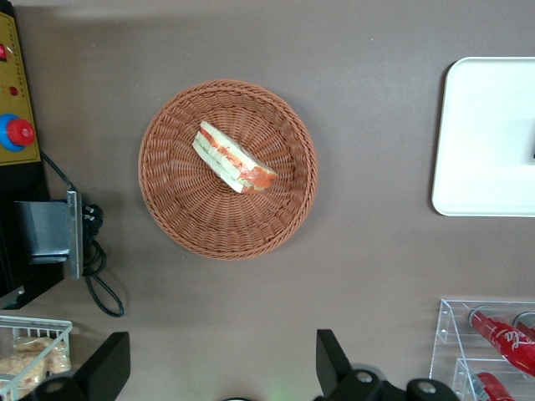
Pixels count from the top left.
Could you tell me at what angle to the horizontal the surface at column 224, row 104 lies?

50 deg

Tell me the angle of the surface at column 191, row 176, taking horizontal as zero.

8 deg

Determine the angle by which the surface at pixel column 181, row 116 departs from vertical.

43 deg

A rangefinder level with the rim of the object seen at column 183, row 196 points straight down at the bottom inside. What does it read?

0.049 m

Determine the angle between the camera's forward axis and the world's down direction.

11 deg

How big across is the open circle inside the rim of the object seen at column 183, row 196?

0.272 m

